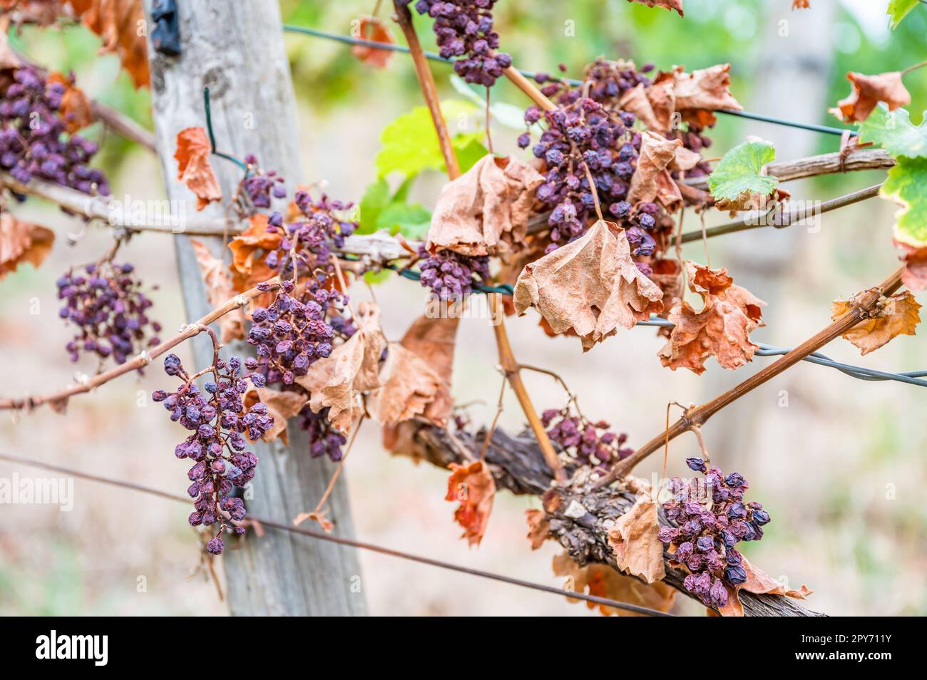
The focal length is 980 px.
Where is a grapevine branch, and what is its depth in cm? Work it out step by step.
Pixel: (493, 300)
Opposite edges: (393, 0), (556, 478)
Apparent span = sqrt((556 - 393)**2 + (478 - 0)**2) = 505 px
Actual span ~ 42.4 cm
Distance from the camera = focal length * actual span / apparent span = 980 * 42.4 / 505 = 82.3 cm
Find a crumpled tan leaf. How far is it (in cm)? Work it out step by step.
Pixel: (590, 286)
Opposite edges: (515, 288), (658, 286)
Apparent span = sqrt((658 - 515)**2 + (288 - 286)**2) = 143 px
Actual span ~ 10.3 cm
Distance from the camera = focal length * actual span / apparent span = 980 * 10.3 / 143 = 70.6 cm
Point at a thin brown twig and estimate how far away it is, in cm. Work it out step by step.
Pixel: (762, 375)
Opposite edges: (595, 484), (904, 269)
Apparent span = sqrt((904 - 595)**2 + (484 - 269)**2) = 376 px
Actual span ~ 26.5 cm
Distance from the camera = focal length * actual span / apparent span = 980 * 26.5 / 376 = 69.1 cm
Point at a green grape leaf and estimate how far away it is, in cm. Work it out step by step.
Pixel: (423, 141)
Opposite edges: (376, 157), (480, 129)
Apparent span = sqrt((480 - 376)**2 + (157 - 129)**2) = 108 px
Actual span ~ 10.3 cm
Distance from the camera = focal length * actual span / apparent span = 980 * 10.3 / 108 = 93.5 cm
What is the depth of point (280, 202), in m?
0.914
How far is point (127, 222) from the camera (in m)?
0.906
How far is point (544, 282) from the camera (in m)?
0.709
